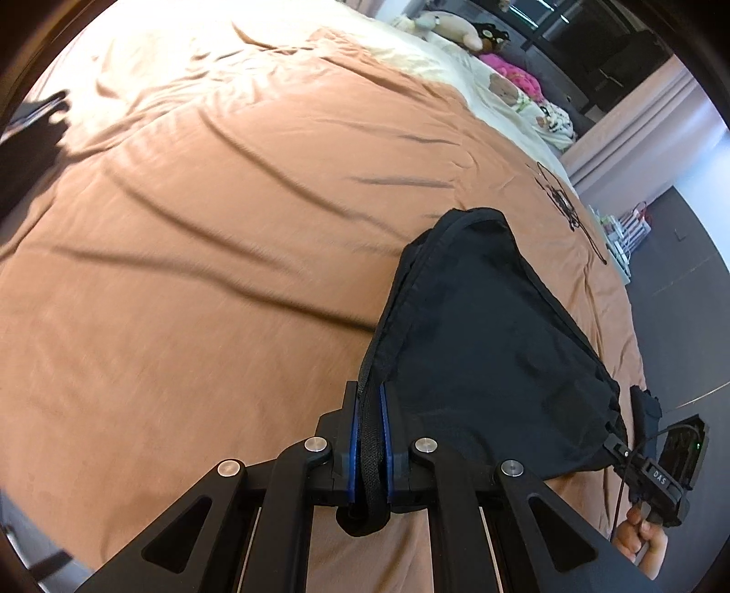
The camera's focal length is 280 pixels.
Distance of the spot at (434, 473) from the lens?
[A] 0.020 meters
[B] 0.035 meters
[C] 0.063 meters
C
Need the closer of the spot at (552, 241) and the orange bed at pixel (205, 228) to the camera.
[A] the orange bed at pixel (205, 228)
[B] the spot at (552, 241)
A
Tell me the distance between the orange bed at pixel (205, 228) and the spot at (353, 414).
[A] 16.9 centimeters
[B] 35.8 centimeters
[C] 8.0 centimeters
A
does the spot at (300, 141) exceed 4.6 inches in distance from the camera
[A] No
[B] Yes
B
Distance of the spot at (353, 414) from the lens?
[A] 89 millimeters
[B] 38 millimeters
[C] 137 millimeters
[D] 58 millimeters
A
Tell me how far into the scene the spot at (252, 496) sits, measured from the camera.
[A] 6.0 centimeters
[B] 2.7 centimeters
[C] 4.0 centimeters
A
